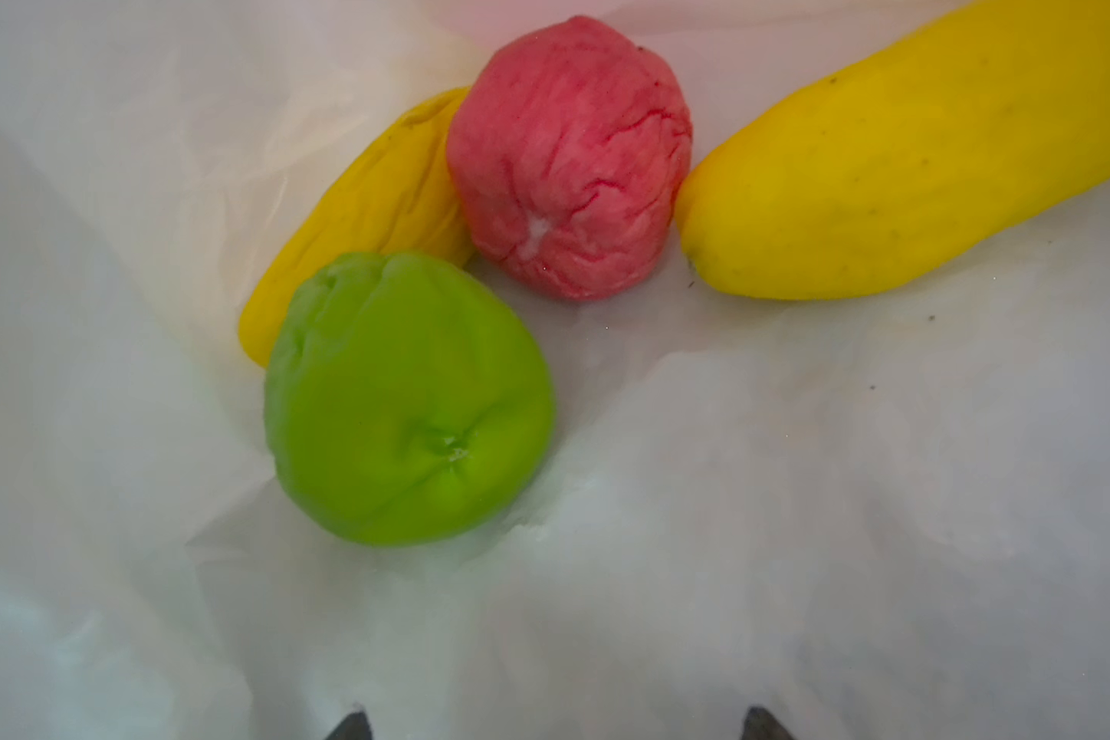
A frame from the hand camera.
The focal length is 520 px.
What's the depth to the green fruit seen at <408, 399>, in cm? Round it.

The distance between the lens and the green fruit seen at <408, 399> is 12 centimeters.

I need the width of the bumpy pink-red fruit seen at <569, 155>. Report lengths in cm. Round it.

The bumpy pink-red fruit seen at <569, 155> measures 6 centimeters across.

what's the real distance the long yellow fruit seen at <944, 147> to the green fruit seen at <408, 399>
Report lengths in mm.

The distance separating the long yellow fruit seen at <944, 147> and the green fruit seen at <408, 399> is roughly 133 millimeters.

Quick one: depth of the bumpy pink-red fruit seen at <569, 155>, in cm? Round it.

The bumpy pink-red fruit seen at <569, 155> lies at roughly 13 centimeters from the camera.

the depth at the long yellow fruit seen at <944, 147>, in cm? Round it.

Seen from the camera, the long yellow fruit seen at <944, 147> lies at a depth of 12 centimeters.

